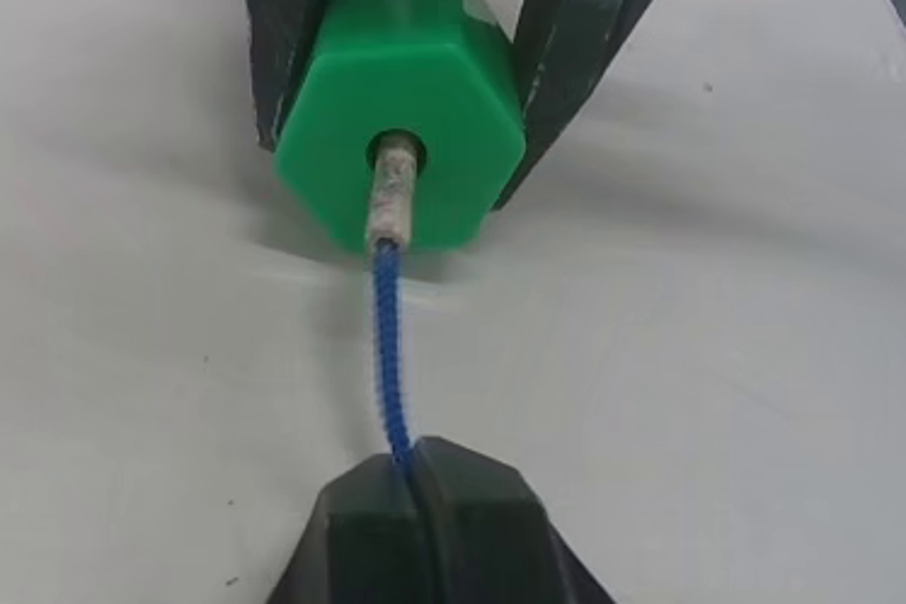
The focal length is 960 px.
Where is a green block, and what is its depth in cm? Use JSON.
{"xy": [408, 47], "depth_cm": 10.3}
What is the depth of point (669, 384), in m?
0.122
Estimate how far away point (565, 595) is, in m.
0.068
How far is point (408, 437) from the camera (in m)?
0.107
